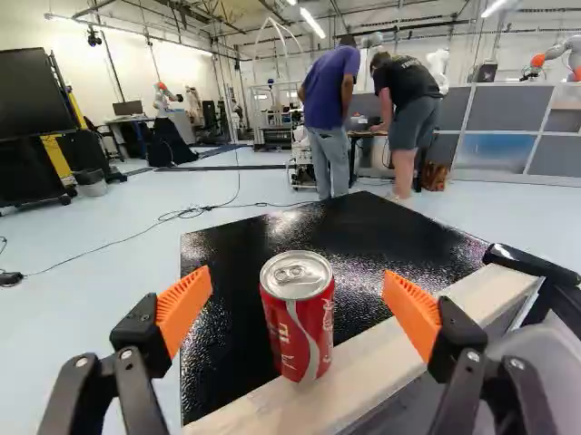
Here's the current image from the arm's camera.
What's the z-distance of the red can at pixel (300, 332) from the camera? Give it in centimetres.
15.4

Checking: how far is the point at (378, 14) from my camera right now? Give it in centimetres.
627.4

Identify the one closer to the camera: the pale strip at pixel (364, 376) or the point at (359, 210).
pale strip at pixel (364, 376)

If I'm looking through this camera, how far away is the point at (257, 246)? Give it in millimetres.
390

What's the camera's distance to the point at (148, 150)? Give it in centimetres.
486.8

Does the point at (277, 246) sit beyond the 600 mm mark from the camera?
Nope

